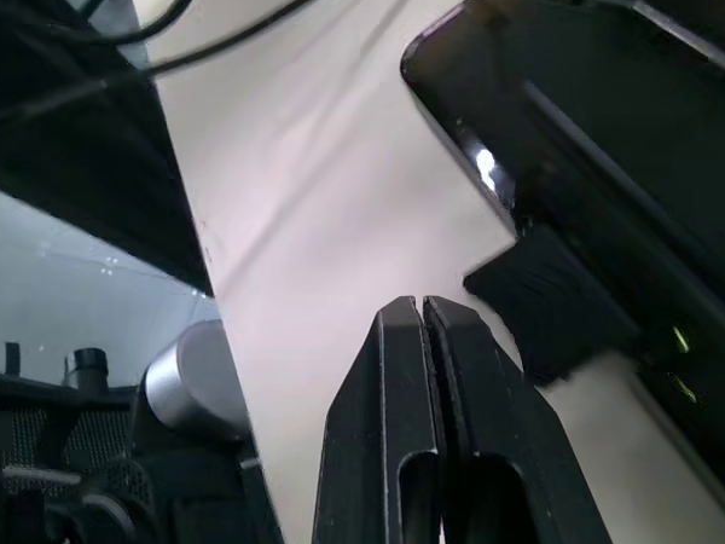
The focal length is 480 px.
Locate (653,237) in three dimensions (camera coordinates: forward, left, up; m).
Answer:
(0.095, -0.058, 0.007)

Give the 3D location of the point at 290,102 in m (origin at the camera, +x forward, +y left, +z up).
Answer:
(0.226, 0.034, 0.081)

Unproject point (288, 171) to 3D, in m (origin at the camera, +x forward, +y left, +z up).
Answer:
(0.211, 0.033, 0.045)

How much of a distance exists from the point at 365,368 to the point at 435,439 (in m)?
0.016

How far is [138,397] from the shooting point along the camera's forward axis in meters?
0.383

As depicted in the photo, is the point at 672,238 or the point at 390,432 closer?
the point at 390,432

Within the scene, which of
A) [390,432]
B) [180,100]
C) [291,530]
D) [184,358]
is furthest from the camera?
[184,358]

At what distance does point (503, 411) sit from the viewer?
0.063m

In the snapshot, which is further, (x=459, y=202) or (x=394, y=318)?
(x=459, y=202)

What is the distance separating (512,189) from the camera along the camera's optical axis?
11.6 cm

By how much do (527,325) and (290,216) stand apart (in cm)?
12.2

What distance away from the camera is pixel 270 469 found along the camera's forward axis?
16.1 centimetres

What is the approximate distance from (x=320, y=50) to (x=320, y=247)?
10.6 cm

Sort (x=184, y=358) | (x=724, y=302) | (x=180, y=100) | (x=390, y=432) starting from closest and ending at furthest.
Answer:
(x=390, y=432), (x=724, y=302), (x=180, y=100), (x=184, y=358)

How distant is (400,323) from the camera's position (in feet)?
0.257

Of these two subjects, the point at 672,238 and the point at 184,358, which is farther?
the point at 184,358

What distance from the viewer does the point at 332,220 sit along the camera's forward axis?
0.188m

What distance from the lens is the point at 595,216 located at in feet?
0.336

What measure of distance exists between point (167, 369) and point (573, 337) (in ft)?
1.129

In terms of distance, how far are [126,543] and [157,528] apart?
0.017m

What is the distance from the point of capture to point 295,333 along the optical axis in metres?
0.177

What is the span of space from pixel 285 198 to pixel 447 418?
0.156 metres

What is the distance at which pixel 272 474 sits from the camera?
0.526 ft
